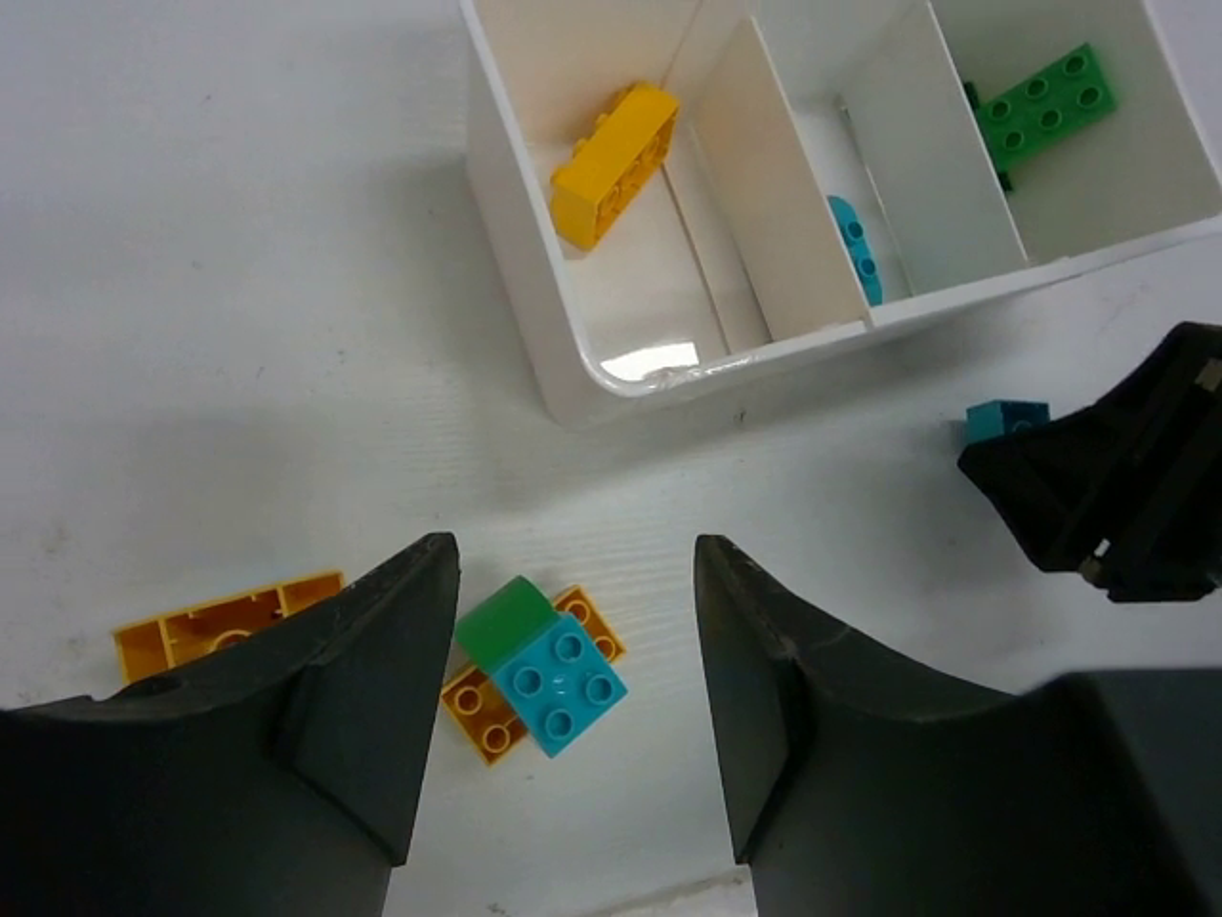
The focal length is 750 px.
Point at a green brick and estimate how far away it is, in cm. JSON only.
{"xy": [520, 612], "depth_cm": 24.8}
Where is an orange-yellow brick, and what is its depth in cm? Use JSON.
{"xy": [613, 163], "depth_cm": 28.6}
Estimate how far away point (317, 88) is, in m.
0.292
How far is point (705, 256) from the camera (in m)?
0.329
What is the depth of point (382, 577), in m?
0.116
